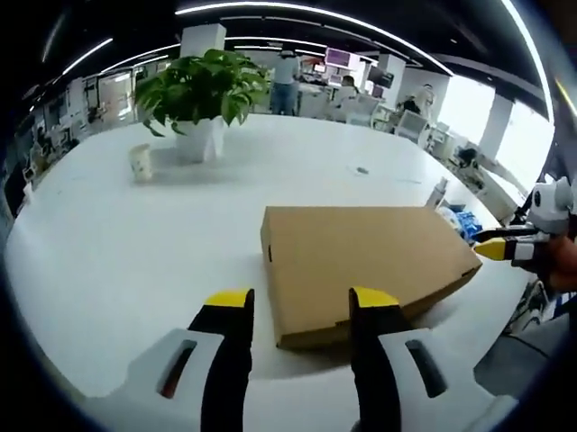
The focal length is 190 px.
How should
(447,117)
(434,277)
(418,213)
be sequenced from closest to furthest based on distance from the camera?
(434,277) < (418,213) < (447,117)

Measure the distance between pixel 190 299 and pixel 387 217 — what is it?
0.293 metres

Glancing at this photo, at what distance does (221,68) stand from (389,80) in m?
3.999

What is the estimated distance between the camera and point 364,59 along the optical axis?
480.7 centimetres

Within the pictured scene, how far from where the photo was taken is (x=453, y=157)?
11.137ft

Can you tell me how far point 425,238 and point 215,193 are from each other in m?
0.392

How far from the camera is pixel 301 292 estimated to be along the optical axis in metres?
0.148

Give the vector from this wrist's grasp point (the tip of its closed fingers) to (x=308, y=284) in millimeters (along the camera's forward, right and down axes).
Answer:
(31, 13, 14)

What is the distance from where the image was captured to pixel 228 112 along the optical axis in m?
0.333

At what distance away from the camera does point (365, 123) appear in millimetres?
2493

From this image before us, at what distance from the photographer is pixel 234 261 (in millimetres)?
267

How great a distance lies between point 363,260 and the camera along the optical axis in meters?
0.186

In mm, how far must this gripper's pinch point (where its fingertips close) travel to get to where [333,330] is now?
57

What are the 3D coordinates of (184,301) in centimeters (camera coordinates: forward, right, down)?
(20.1, -14.9, 12.3)

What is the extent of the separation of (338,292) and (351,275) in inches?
0.96

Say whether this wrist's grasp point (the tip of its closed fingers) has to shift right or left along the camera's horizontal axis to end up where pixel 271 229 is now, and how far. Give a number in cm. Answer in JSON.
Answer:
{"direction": "left", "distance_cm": 2.4}

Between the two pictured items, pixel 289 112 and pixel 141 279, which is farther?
pixel 289 112

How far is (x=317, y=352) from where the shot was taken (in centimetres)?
18.2

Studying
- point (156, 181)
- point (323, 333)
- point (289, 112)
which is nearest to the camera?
point (323, 333)

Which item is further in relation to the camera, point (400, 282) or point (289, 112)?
point (289, 112)

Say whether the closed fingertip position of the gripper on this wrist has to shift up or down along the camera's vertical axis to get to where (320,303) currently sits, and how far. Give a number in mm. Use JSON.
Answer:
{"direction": "down", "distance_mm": 26}

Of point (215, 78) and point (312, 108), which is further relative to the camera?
point (312, 108)

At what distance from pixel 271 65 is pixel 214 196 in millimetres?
2692

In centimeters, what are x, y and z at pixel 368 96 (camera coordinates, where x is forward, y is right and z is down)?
(220.8, 100.8, -158.3)

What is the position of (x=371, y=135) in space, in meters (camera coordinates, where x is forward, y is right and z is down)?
(0.950, 0.420, -0.413)

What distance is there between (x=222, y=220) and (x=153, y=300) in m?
0.187

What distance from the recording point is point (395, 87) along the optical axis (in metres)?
4.519
